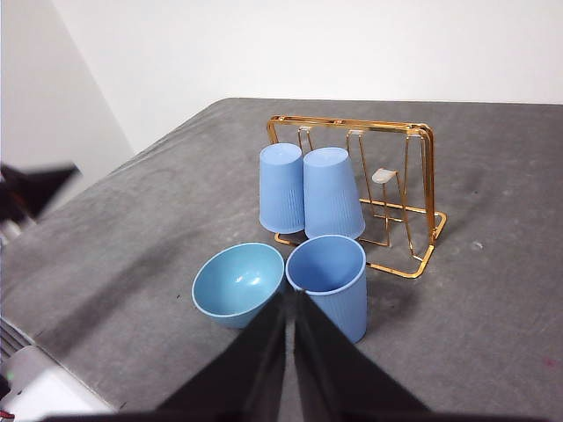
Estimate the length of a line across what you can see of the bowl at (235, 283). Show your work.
Actual span ~ 11.6 cm
Edge pixels: (206, 314), (271, 247)
Span in the image = sqrt((271 - 206)**2 + (314 - 247)**2) = 93 px
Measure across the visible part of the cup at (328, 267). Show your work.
Actual span ~ 9.0 cm
Edge pixels: (302, 243), (366, 303)
Span in the image = sqrt((366 - 302)**2 + (303 - 243)**2) = 88 px
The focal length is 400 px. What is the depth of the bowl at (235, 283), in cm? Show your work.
Depth = focal length * actual span / span in the image = 400 * 11.6 / 93 = 49.9 cm
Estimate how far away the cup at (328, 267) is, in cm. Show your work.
Depth = focal length * actual span / span in the image = 400 * 9.0 / 88 = 40.9 cm
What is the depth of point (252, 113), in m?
1.037
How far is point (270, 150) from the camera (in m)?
0.532
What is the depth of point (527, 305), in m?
0.426
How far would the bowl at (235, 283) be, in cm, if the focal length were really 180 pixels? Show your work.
Depth = focal length * actual span / span in the image = 180 * 11.6 / 93 = 22.5 cm
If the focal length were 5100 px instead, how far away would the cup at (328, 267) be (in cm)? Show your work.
Depth = focal length * actual span / span in the image = 5100 * 9.0 / 88 = 521.6 cm
